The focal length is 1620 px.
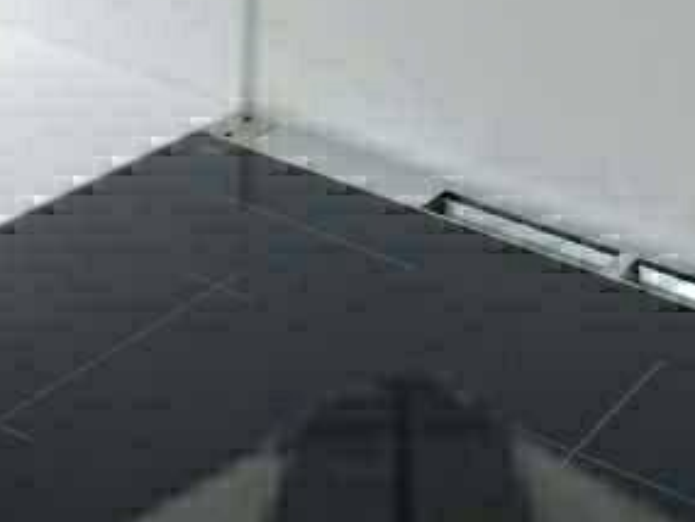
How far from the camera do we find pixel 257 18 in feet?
3.79

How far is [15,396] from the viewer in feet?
2.79

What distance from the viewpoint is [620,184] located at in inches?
41.10

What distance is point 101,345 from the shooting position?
2.949 ft

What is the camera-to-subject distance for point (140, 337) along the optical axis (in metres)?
0.91

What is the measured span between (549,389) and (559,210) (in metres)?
0.21

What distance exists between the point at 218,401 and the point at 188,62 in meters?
0.41

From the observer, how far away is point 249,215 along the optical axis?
104.5 cm

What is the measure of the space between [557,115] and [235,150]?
228 mm

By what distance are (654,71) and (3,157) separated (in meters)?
0.43

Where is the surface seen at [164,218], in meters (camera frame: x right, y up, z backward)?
(-0.115, 0.026, -1.034)

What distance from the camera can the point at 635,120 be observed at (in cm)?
102.3

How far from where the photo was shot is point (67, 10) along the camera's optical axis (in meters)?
1.25

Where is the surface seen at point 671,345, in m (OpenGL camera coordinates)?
(0.191, -0.050, -0.945)

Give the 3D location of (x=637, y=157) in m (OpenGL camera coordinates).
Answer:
(0.185, 0.066, -1.031)

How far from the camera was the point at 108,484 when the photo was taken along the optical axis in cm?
78.9

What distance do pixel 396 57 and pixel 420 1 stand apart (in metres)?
0.04

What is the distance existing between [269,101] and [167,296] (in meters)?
0.27
